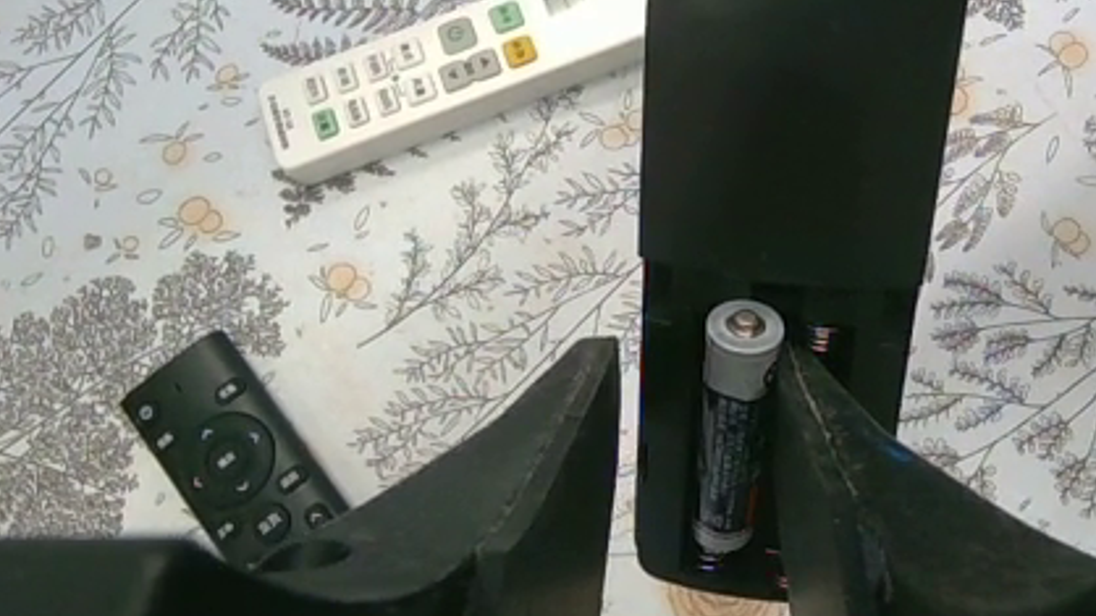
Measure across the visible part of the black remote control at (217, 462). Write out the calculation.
Physical size ≈ 3.8 cm
Opposite edges: (179, 489), (283, 417)
Size in the image = √((283 − 179)² + (489 − 417)²) = 126 px
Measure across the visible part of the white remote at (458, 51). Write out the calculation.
Physical size ≈ 3.8 cm
Opposite edges: (444, 13), (483, 119)
Size in the image = √((483 − 444)² + (119 − 13)²) = 113 px
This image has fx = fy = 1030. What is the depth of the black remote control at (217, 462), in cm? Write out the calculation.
Distance = focal length × physical size ÷ size in the image = 1030 × 3.8 ÷ 126 = 31.1 cm
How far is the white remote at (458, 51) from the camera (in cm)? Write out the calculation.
Distance = focal length × physical size ÷ size in the image = 1030 × 3.8 ÷ 113 = 34.6 cm
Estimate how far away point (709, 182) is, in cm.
12.9
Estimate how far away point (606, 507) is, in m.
0.141
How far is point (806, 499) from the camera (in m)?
0.104
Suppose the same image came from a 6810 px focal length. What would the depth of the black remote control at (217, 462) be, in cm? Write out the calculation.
Distance = focal length × physical size ÷ size in the image = 6810 × 3.8 ÷ 126 = 205.4 cm
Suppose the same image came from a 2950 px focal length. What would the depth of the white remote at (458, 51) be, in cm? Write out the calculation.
Distance = focal length × physical size ÷ size in the image = 2950 × 3.8 ÷ 113 = 99.2 cm
